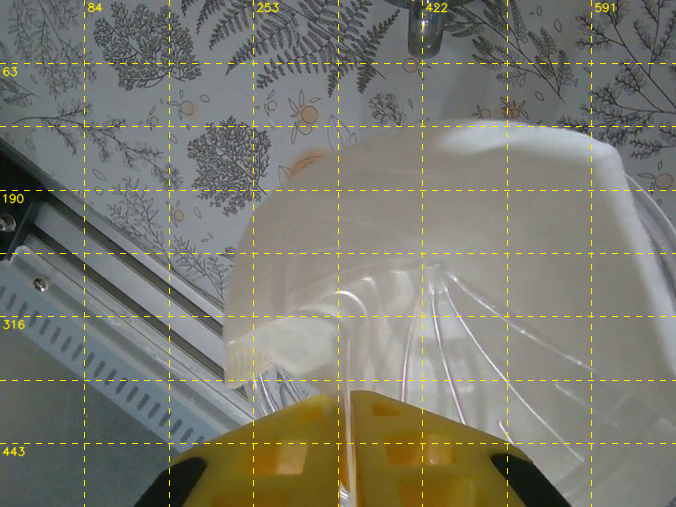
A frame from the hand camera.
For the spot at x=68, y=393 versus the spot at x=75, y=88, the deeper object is the spot at x=68, y=393.
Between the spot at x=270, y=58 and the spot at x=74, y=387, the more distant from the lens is the spot at x=74, y=387.
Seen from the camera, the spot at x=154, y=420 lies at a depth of 33.2cm.
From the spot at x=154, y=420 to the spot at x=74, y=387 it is 7.3cm.
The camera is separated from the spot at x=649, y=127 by 22.9cm.
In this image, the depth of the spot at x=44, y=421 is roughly 35.0cm.
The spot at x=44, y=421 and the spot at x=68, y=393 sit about 4.1cm from each other.
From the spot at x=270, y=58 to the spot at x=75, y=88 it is 13.9cm.
